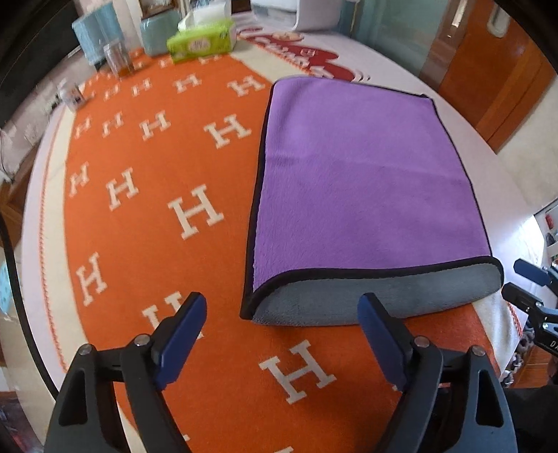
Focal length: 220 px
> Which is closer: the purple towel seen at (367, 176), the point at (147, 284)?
point at (147, 284)
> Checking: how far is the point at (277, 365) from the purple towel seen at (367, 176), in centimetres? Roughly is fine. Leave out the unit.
20
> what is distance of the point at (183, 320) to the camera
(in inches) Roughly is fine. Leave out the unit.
3
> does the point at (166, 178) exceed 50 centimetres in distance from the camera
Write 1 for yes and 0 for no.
0
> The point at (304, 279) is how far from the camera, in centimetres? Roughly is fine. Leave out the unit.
16
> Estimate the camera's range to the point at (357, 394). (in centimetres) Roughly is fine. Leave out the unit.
14
